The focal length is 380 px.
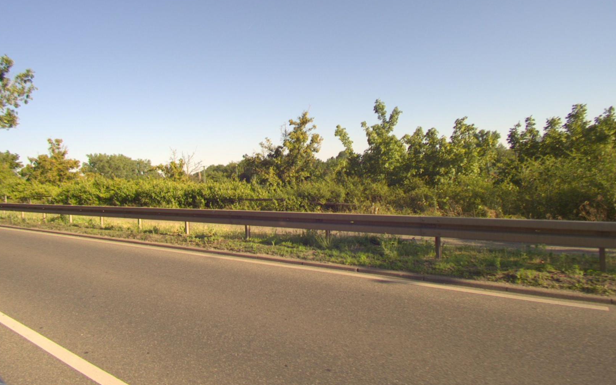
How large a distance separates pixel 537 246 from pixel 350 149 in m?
8.39

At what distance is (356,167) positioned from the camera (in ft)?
45.2

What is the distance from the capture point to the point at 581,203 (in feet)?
28.9

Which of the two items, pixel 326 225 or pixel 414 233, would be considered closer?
pixel 414 233

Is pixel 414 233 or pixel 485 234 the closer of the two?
pixel 485 234

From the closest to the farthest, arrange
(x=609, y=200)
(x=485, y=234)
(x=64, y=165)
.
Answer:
(x=485, y=234) → (x=609, y=200) → (x=64, y=165)

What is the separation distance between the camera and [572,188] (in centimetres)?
925

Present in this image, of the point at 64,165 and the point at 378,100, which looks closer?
the point at 378,100

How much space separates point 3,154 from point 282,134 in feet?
180

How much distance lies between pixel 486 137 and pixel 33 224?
15186 millimetres

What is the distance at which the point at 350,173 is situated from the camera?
45.6ft

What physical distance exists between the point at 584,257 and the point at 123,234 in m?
9.72

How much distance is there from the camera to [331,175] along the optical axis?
14.0 meters

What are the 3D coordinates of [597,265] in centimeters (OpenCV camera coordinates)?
(410, 100, 574)

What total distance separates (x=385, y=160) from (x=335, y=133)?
207 centimetres

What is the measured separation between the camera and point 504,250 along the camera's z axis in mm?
6818

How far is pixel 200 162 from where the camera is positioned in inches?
985

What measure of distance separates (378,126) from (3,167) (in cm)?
5858

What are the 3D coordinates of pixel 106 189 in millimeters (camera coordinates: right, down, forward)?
(-10598, -162, 19296)

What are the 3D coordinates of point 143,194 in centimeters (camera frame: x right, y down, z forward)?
(-732, 9, 1648)

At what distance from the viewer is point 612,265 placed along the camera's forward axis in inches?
225

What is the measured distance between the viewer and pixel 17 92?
807 inches

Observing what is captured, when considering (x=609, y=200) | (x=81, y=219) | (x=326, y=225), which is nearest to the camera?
(x=326, y=225)
